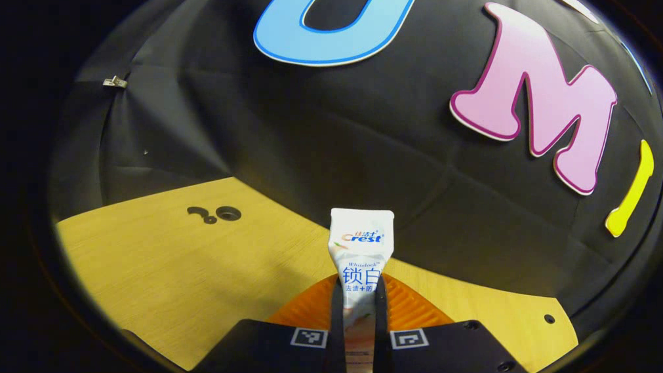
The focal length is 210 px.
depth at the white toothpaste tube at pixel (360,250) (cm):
13.4
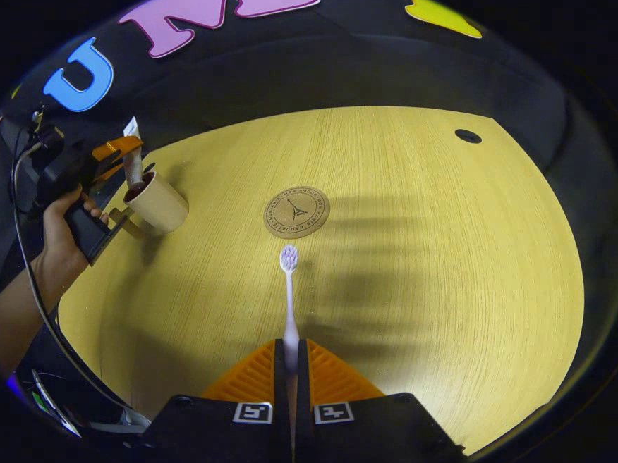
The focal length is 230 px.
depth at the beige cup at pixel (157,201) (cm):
30.9
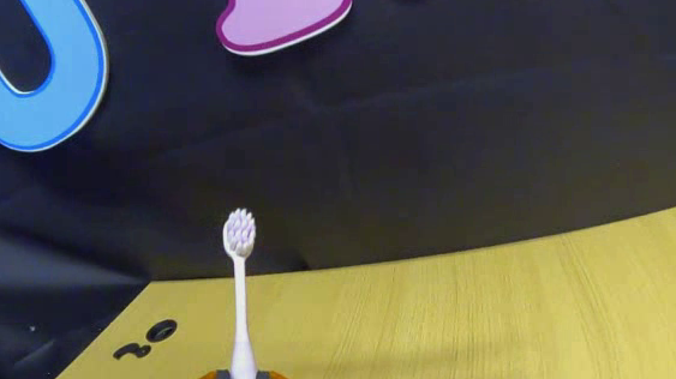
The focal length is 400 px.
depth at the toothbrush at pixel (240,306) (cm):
15.8
